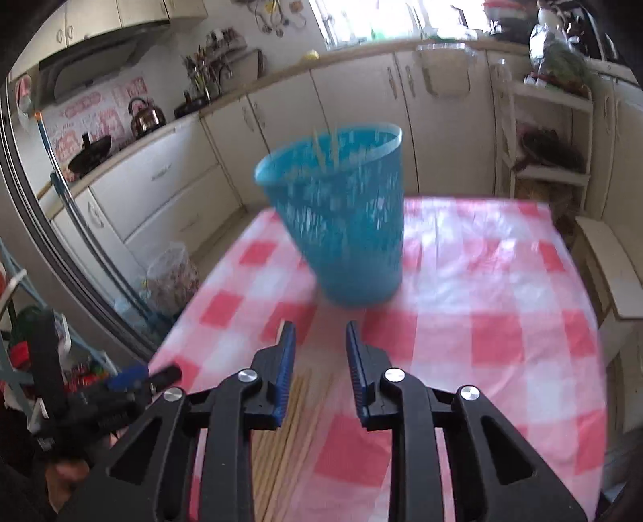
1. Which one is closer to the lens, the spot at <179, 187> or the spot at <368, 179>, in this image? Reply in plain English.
Between the spot at <368, 179> and the spot at <179, 187>, the nearer to the camera turns out to be the spot at <368, 179>.
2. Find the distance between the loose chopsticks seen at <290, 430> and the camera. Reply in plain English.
The camera sees the loose chopsticks seen at <290, 430> at a depth of 7 in.
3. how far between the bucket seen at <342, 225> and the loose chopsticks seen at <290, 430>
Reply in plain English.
distance from the bucket seen at <342, 225> to the loose chopsticks seen at <290, 430> is roughly 7 in
